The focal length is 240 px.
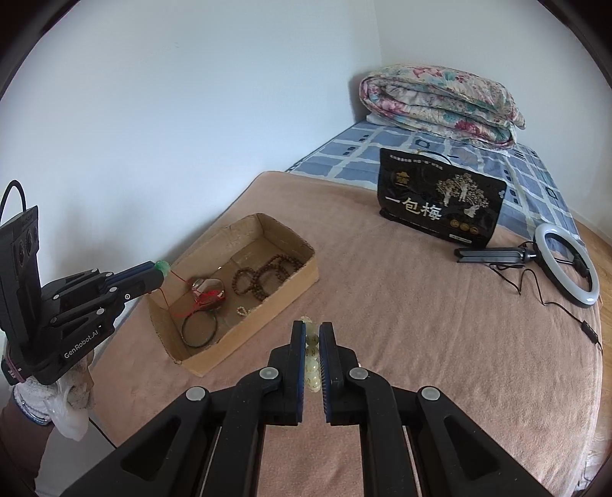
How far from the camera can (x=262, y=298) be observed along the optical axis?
1.205ft

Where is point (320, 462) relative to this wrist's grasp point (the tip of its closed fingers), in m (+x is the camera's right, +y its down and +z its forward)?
(0.014, 0.199, 0.078)

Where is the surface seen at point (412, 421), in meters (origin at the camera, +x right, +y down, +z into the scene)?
(0.036, 0.054, 0.062)

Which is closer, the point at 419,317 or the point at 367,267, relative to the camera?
the point at 419,317

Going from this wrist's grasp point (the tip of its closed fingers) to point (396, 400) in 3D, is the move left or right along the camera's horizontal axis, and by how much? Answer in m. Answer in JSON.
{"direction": "right", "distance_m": 0.030}

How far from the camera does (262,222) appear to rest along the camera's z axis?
0.437 metres

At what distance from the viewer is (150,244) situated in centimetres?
41.8

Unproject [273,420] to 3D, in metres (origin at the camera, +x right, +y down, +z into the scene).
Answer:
(-0.011, 0.051, 0.065)

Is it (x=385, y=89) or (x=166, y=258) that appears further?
(x=385, y=89)

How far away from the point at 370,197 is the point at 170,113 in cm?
47.7

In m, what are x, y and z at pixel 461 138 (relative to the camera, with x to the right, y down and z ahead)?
(0.668, -0.551, 0.748)

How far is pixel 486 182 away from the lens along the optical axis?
0.281m

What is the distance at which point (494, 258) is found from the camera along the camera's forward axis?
1.102 ft

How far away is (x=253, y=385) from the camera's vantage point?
2.84 inches

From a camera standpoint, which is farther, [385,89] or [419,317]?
[385,89]

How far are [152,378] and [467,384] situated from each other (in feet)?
1.597

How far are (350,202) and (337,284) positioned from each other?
0.735 ft

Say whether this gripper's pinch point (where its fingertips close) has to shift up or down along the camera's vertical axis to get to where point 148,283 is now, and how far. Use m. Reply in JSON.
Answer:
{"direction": "up", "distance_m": 0.021}

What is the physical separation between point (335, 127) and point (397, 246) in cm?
70.4

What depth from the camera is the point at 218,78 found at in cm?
38.0

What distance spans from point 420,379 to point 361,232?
0.954ft

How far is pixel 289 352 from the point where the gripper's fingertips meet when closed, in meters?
0.036

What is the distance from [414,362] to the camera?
0.899 ft

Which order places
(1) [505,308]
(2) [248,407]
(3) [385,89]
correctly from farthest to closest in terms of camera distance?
(3) [385,89], (1) [505,308], (2) [248,407]

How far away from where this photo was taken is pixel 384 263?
391 millimetres

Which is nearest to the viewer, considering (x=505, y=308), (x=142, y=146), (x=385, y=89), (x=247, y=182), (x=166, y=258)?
(x=505, y=308)

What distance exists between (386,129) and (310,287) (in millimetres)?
875
